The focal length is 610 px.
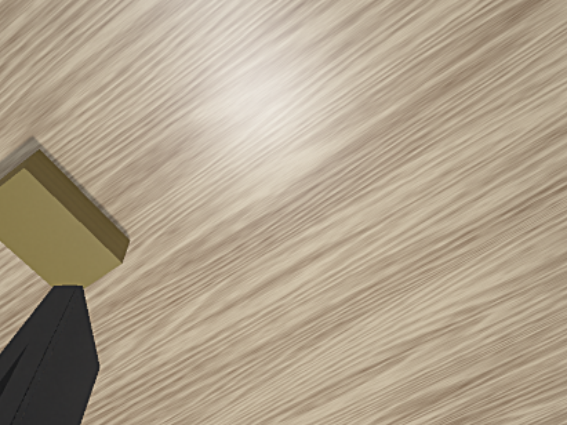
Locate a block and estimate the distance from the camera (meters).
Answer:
[51,224], 0.241 meters

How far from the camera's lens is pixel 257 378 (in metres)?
0.309

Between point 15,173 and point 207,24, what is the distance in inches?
3.62

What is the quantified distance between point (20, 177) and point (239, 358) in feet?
0.445

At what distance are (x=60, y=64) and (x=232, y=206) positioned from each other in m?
0.087

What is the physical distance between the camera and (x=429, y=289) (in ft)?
0.934

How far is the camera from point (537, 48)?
233mm

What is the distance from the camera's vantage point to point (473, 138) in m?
0.249

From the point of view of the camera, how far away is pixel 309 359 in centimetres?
30.3

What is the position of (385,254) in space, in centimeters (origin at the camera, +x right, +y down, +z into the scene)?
(4.6, 1.9, 27.5)

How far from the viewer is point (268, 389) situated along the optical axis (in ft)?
1.025

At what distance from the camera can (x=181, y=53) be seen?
0.229 m

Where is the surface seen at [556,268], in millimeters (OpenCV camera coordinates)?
(125, 26, 281)

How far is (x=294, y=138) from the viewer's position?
0.809ft
